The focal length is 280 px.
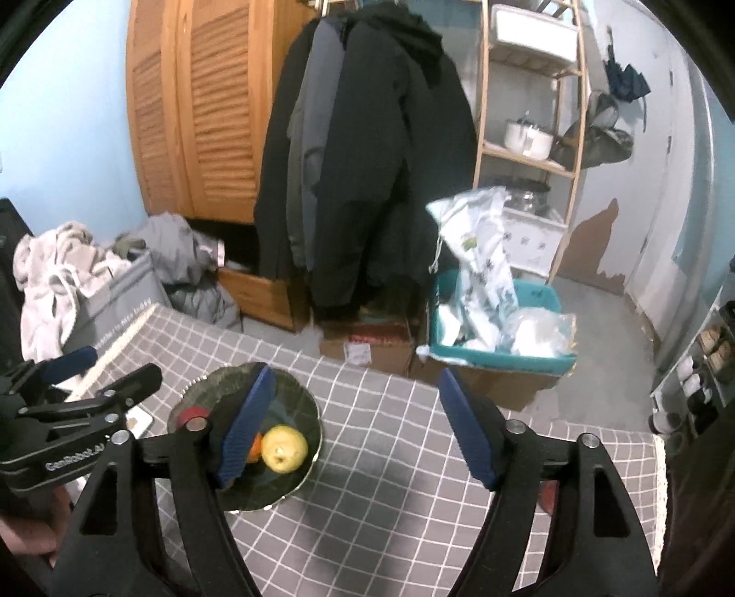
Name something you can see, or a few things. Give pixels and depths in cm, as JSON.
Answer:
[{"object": "bowl", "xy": [294, 400], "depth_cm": 39.6}, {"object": "white phone", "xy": [138, 420], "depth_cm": 35.1}]

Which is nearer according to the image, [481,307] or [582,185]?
[481,307]

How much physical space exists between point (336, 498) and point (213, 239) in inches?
39.27

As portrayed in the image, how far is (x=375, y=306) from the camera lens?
986 mm

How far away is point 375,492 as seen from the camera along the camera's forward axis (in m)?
0.29

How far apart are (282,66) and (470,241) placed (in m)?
0.62

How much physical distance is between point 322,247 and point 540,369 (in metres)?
0.56

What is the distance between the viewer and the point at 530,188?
2.342 ft

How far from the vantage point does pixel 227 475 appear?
0.199ft

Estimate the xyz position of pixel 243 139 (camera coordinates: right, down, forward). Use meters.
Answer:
(-0.305, -0.427, 0.639)

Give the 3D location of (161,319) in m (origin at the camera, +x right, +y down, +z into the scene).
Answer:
(-0.442, 0.051, 0.533)

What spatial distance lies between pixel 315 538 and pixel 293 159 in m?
0.67

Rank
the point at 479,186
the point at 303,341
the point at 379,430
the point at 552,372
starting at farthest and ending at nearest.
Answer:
the point at 303,341 → the point at 479,186 → the point at 552,372 → the point at 379,430

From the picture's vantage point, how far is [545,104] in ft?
2.12

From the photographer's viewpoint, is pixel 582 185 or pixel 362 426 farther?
pixel 582 185

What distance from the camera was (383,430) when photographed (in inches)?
14.38

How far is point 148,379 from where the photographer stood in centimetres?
13.1

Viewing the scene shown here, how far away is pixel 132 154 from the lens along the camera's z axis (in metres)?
0.80
